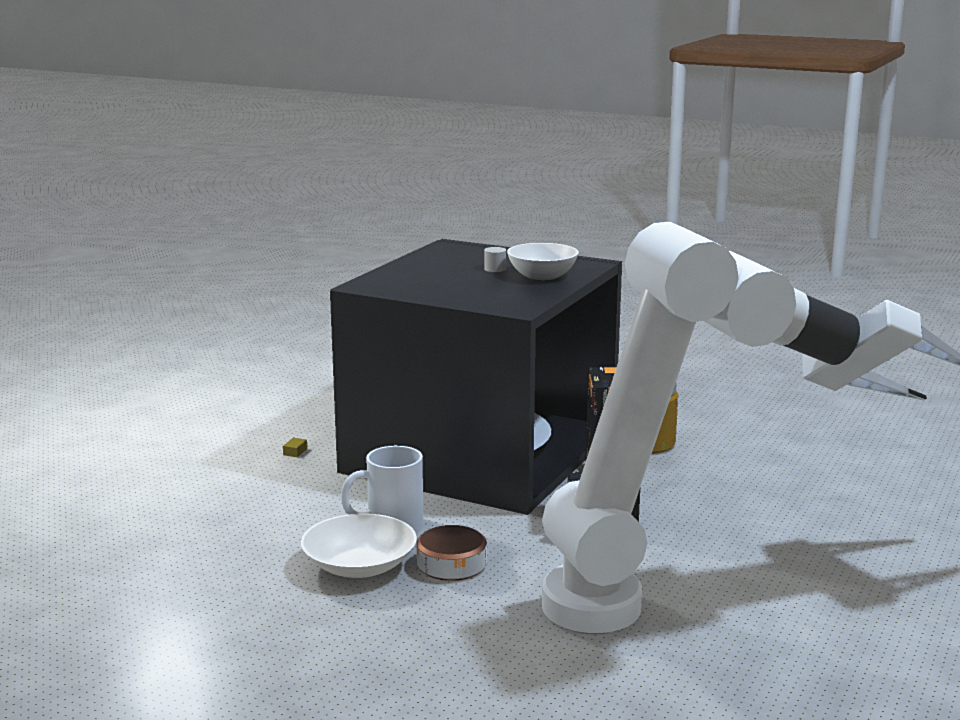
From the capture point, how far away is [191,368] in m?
2.23

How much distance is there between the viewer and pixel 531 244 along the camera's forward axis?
6.022 ft

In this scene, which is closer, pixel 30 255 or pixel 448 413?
pixel 448 413

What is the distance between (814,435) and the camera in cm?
195.4

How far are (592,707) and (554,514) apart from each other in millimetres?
230

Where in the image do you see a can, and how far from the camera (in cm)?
(451, 552), 152.8 cm

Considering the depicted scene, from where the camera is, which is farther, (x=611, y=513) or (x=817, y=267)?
(x=817, y=267)

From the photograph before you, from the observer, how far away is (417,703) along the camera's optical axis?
1.30 m

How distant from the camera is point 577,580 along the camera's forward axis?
1.43 metres

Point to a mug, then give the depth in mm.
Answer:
[391,485], 1613 mm

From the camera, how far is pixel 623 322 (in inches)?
97.66

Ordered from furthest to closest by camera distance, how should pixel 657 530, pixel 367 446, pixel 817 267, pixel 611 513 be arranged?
1. pixel 817 267
2. pixel 367 446
3. pixel 657 530
4. pixel 611 513

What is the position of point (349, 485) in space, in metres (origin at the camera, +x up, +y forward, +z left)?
(-0.157, 1.620, 0.164)

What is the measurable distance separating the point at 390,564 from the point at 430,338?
32.0cm

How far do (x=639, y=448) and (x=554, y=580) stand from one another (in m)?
0.20

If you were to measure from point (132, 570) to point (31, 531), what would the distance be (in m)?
0.19

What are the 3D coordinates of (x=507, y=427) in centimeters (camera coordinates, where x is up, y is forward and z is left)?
(-8.7, 167.3, -3.6)

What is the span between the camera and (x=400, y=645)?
1.40m

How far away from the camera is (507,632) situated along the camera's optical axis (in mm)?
1426
